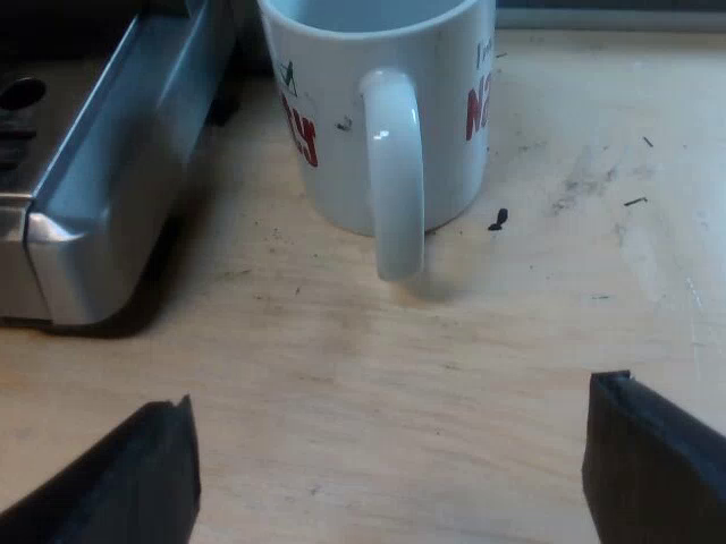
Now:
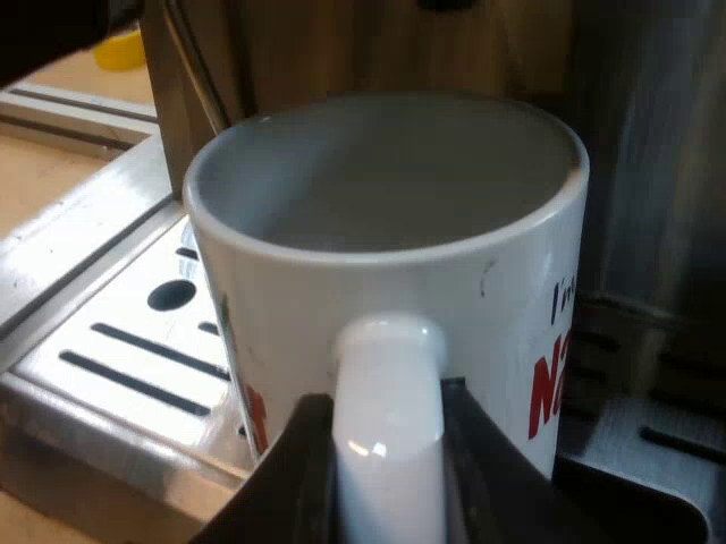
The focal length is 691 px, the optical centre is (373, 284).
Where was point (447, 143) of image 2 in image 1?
out of view
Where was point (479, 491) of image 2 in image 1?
on the gripper
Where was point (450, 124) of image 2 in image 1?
out of view
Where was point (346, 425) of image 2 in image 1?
moved
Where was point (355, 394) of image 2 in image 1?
moved
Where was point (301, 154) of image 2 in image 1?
out of view
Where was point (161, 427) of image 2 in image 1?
out of view
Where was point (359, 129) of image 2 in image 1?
out of view
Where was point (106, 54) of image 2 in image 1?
out of view
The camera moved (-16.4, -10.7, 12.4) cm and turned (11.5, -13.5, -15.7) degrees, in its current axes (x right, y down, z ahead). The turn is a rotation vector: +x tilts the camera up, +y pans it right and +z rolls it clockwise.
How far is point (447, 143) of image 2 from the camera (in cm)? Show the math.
In image 1: out of view, so can't triangulate
Estimated depth: about 18.0 cm
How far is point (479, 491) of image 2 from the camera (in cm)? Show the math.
In image 1: it moves with the camera, so can't triangulate
Estimated depth: about 7.9 cm
